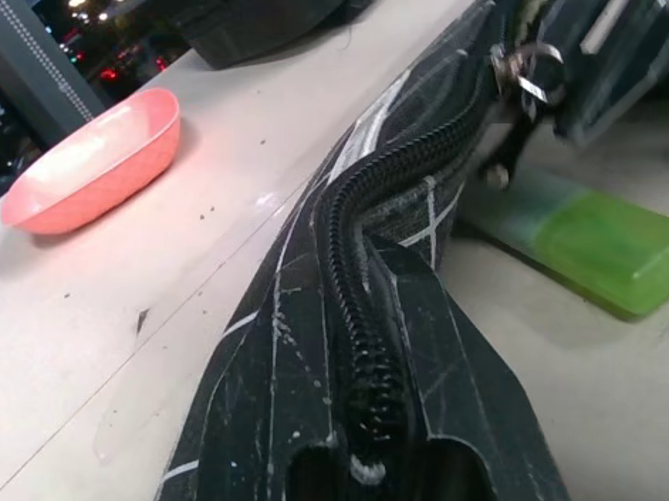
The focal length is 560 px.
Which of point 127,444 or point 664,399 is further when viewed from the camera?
point 127,444

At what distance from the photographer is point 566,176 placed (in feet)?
0.624

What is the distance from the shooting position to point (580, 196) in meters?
0.166

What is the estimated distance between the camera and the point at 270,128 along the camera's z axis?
365mm

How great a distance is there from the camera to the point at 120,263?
0.316m

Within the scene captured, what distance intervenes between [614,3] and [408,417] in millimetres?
92

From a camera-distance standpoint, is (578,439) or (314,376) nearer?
(314,376)

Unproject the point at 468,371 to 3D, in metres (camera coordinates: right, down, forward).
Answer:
(0.015, 0.014, 0.066)

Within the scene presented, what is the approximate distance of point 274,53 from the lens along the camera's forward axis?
0.491 m

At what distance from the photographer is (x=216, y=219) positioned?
301 millimetres

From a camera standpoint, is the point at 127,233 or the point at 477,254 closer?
the point at 477,254

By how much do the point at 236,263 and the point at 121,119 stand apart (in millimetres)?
273

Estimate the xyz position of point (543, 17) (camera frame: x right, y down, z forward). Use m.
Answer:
(0.042, -0.047, 0.115)

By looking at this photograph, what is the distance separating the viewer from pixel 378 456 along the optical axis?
6.3cm

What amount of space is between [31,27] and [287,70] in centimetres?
48.5

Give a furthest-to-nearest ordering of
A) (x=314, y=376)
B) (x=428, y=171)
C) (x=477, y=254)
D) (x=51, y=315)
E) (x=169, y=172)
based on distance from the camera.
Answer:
(x=169, y=172), (x=51, y=315), (x=477, y=254), (x=428, y=171), (x=314, y=376)

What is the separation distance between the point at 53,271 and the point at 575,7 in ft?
1.108

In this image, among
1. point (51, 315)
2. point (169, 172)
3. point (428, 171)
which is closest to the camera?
point (428, 171)

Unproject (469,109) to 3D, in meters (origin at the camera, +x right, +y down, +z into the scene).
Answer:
(0.026, -0.027, 0.111)

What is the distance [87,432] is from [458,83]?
18.1 centimetres

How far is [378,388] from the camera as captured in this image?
6.3 cm

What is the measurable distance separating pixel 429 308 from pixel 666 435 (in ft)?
0.251

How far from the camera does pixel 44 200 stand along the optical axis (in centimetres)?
42.1
